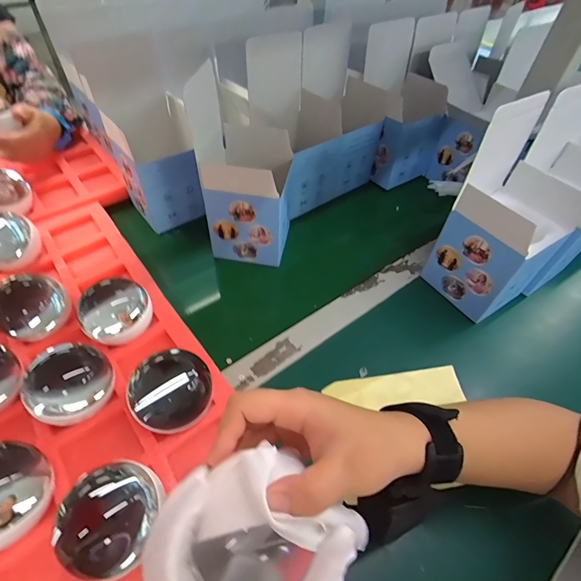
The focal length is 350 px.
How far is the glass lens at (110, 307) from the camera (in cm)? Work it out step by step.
Opposite edges: (76, 311), (153, 311)
Physical span ≈ 8.9 cm
Span in the image = 153 − 76 = 77 px
Distance from the camera = focal length × physical span ÷ span in the image = 350 × 8.9 ÷ 77 = 40.5 cm
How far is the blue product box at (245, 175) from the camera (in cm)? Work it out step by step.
Opposite edges: (210, 60), (248, 262)
Physical span ≈ 28.5 cm
Span in the image = √((248 − 210)² + (262 − 60)²) = 206 px
Distance from the camera = focal length × physical span ÷ span in the image = 350 × 28.5 ÷ 206 = 48.4 cm
